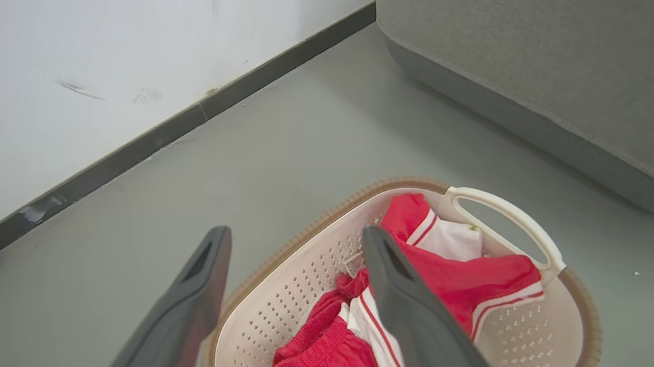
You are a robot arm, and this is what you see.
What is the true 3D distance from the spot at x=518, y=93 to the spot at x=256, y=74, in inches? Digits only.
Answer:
19.3
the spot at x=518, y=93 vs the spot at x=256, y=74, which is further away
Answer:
spot at x=256, y=74
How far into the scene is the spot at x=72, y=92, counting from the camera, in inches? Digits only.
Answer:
20.0
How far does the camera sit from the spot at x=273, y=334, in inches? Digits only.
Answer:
14.3
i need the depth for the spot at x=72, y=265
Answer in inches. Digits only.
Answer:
20.3
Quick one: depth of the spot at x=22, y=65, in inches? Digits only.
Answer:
17.7
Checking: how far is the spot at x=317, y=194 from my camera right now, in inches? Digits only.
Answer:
21.8
